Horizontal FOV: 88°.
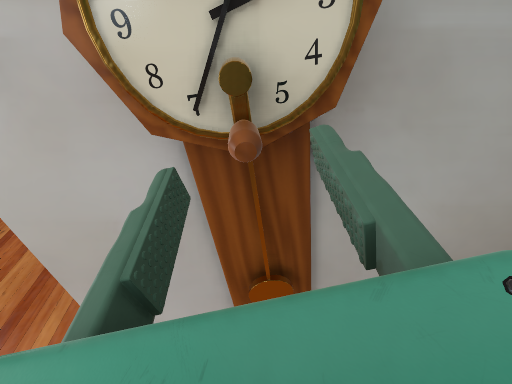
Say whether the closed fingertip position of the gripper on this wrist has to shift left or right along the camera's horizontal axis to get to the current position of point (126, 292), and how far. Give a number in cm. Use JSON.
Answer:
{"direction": "left", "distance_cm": 3.5}

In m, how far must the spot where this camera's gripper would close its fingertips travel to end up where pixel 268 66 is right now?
0.12

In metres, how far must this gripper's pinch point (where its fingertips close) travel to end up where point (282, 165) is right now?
0.21

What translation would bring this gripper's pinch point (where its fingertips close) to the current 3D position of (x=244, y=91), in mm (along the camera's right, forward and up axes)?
(-3, 62, 61)

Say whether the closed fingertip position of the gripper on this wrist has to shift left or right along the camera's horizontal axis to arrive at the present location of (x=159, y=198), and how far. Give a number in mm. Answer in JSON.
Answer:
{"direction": "left", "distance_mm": 36}

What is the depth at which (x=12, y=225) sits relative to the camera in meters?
0.40

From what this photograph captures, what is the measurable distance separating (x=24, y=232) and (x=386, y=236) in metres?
0.52

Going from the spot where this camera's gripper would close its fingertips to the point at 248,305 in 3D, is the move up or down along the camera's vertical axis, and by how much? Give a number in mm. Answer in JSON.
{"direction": "down", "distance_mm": 39}

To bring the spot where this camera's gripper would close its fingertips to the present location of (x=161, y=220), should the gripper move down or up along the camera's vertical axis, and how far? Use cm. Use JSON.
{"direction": "down", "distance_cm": 2.9}

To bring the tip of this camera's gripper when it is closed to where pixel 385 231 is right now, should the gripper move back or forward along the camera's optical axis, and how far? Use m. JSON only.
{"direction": "back", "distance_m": 0.077}

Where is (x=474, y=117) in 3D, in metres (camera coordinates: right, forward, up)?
(0.290, 0.351, 0.099)

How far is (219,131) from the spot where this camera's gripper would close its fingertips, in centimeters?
11.9

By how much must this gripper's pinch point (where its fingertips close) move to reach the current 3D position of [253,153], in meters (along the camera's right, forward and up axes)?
(0.004, 0.045, 0.010)

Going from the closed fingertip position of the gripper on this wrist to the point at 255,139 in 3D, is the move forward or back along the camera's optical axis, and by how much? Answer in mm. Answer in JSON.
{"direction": "forward", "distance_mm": 44}

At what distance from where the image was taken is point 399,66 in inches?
12.11

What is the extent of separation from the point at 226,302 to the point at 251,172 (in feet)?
1.13

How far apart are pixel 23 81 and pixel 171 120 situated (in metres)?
0.19

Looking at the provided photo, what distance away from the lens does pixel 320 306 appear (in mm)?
45

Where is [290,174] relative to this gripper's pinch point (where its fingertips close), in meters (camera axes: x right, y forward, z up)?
(0.053, 0.219, 0.007)

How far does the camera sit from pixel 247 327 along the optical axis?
45 millimetres
